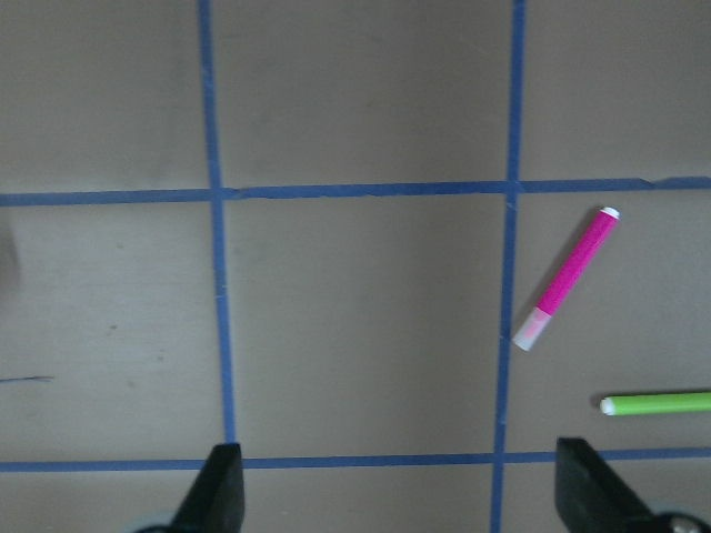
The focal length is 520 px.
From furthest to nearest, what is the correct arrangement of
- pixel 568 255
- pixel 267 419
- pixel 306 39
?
1. pixel 267 419
2. pixel 568 255
3. pixel 306 39

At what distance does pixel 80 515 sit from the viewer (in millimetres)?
472

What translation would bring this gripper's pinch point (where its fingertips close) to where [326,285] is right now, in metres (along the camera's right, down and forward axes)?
(-0.038, -0.041, 0.271)

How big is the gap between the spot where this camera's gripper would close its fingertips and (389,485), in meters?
0.337

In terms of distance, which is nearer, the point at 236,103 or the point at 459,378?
the point at 236,103

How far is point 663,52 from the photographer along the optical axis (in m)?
0.396

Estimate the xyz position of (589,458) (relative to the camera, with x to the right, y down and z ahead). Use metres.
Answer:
(0.058, 0.048, 0.130)

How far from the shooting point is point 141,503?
0.469 metres

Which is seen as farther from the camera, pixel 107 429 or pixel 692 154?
pixel 107 429

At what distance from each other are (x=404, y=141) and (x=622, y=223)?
190mm

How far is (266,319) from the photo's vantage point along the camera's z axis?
0.437m

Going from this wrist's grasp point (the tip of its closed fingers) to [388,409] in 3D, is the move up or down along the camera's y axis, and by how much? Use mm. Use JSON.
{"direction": "down", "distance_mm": 67}

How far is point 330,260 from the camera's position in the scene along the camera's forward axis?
42.7cm

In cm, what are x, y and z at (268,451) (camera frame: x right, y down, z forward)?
(-8.0, 16.5, 46.0)

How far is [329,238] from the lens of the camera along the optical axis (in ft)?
1.389

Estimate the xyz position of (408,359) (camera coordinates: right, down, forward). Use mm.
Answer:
(43, 80, 443)

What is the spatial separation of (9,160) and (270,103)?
21.5cm

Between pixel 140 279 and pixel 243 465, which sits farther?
pixel 243 465

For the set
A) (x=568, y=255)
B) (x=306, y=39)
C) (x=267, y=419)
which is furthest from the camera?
(x=267, y=419)

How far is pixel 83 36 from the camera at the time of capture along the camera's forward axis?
39.4cm

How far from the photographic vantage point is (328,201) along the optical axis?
0.418 m

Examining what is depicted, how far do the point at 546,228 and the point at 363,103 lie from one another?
17.8 centimetres

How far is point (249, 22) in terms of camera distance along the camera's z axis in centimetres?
39.2

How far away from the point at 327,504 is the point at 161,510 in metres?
0.151

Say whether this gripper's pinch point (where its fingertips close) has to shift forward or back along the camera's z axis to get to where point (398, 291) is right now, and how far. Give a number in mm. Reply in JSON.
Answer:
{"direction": "forward", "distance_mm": 272}

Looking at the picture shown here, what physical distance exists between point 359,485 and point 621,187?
0.340 m

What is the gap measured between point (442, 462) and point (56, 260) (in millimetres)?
374
